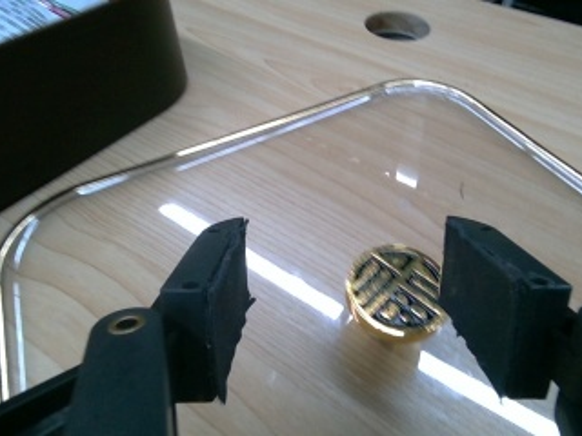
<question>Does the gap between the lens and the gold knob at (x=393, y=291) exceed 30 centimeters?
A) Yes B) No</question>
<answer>B)</answer>
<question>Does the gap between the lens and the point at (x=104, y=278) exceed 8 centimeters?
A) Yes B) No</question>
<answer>A)</answer>
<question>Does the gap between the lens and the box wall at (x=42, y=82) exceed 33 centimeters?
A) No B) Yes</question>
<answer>A)</answer>
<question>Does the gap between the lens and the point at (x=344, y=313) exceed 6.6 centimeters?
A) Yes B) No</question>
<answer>A)</answer>
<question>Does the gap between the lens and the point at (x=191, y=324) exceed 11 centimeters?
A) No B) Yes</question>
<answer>A)</answer>
